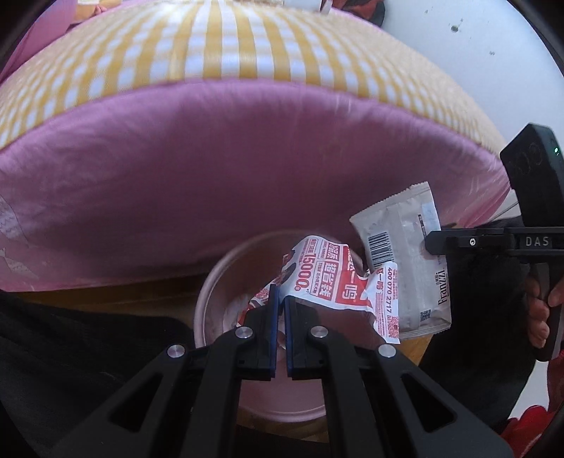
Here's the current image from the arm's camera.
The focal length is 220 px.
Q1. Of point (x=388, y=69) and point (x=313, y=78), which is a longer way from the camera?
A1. point (x=388, y=69)

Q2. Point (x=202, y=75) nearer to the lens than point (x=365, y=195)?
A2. yep

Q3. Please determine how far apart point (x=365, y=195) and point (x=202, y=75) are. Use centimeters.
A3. 21.1

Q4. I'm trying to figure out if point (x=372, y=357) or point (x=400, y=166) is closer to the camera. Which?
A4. point (x=372, y=357)

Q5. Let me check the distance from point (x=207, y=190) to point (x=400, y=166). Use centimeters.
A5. 19.4

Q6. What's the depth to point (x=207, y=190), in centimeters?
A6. 15.9

